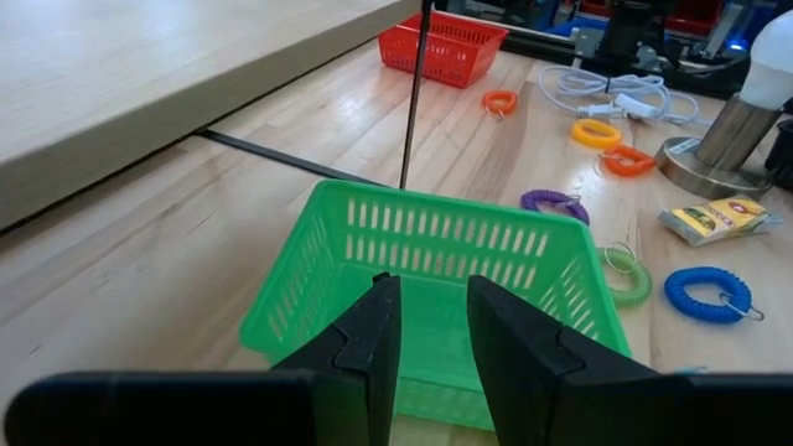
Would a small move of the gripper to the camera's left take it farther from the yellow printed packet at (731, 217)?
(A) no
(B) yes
(B)

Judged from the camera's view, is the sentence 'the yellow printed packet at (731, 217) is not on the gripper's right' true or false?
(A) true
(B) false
(B)

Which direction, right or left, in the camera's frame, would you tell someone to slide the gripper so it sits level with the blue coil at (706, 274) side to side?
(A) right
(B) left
(A)

